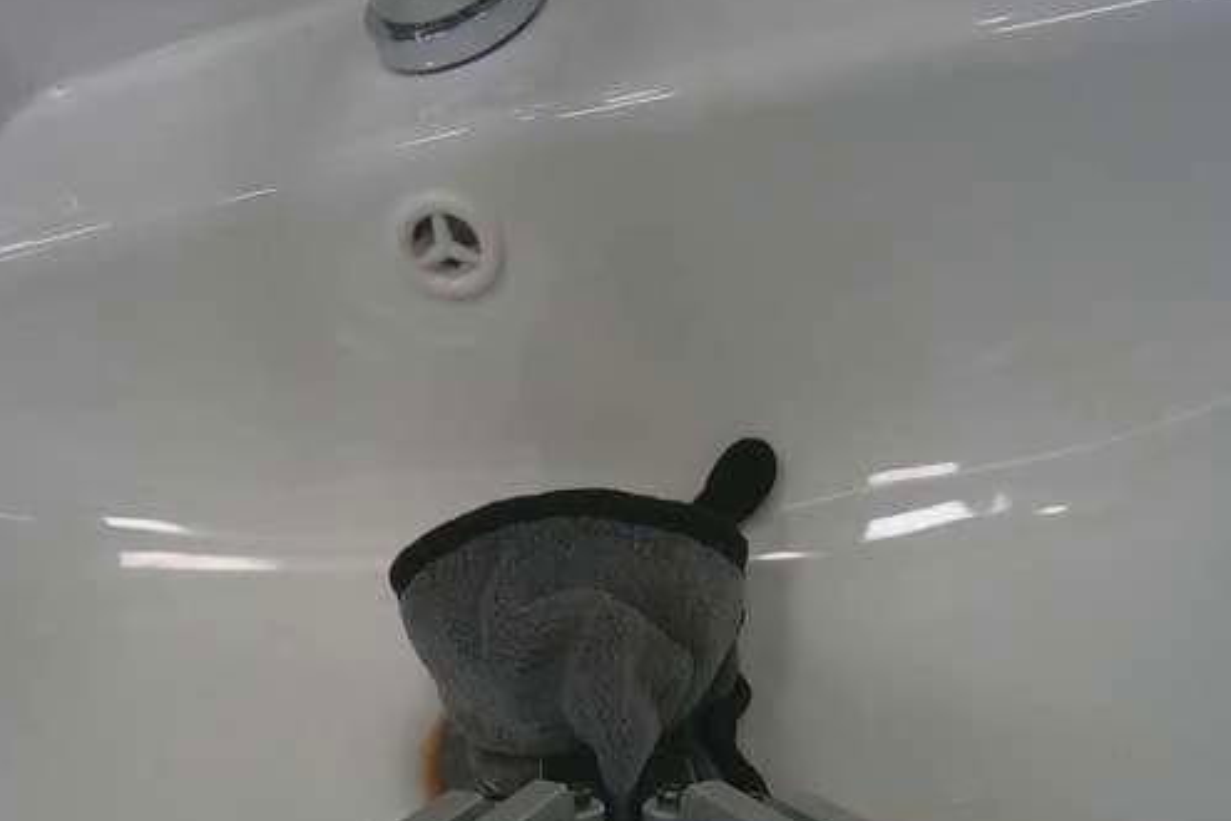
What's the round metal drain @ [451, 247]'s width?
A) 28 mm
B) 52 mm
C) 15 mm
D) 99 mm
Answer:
A
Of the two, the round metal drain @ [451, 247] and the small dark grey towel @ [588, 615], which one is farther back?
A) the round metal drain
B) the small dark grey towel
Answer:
A
